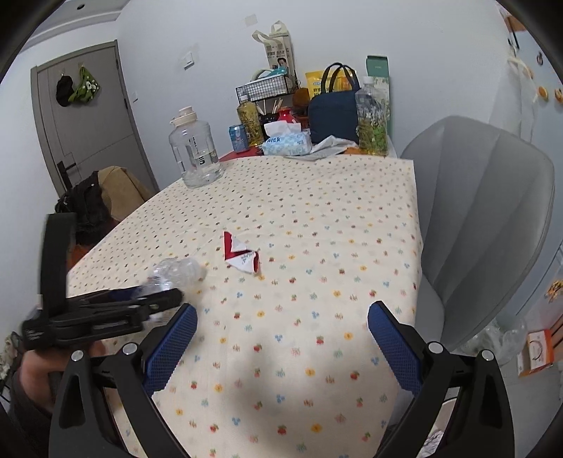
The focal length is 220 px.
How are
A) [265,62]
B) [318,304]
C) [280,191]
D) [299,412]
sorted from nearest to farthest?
[299,412] → [318,304] → [280,191] → [265,62]

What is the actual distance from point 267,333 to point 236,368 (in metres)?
0.05

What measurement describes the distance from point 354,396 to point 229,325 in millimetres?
139

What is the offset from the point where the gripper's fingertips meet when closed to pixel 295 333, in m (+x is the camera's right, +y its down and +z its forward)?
(0.012, 0.049, 0.059)

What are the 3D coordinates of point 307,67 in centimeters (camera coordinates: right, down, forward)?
(12.1, -80.8, 75.5)

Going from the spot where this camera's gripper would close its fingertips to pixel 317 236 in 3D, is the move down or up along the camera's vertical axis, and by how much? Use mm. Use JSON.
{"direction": "up", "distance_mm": 44}

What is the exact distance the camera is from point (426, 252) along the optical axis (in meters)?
0.53

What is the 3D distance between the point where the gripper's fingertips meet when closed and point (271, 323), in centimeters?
8.6

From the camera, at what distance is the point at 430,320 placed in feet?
1.41

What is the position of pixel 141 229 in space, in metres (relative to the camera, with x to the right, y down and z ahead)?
(-0.326, -0.029, 0.428)

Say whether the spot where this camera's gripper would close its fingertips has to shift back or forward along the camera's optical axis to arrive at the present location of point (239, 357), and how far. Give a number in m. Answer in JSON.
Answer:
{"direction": "forward", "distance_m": 0.047}

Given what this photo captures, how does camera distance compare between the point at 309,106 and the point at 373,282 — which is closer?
the point at 373,282

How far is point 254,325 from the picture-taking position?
0.20 meters

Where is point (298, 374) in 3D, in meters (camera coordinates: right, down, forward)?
(0.014, 0.110, 0.156)

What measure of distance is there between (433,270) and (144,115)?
2.07 meters

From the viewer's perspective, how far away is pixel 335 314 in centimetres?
19.7

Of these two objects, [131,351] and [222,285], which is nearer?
[131,351]

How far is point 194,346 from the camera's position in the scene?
19.0 centimetres

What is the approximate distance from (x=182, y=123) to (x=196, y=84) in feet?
2.88

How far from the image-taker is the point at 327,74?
1.795 ft

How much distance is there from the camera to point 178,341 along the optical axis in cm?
8.5

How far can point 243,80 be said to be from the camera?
2.949ft

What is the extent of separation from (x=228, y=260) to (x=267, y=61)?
41.35 inches

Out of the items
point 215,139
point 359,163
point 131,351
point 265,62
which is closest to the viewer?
point 131,351

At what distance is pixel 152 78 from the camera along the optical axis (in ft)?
3.38

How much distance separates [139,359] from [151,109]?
1.85 m
